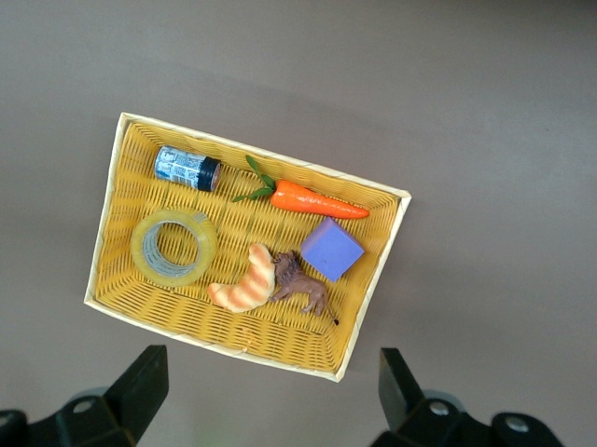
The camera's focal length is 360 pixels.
Q: which one's actually smaller, the tape located at (x=166, y=274) or the yellow basket located at (x=276, y=335)?
A: the yellow basket
B: the tape
A: B
Q: Keeping the tape located at (x=166, y=274) where it is, which way must the yellow basket located at (x=276, y=335) be moved to reach it, right or left?
A: right
B: left
A: B
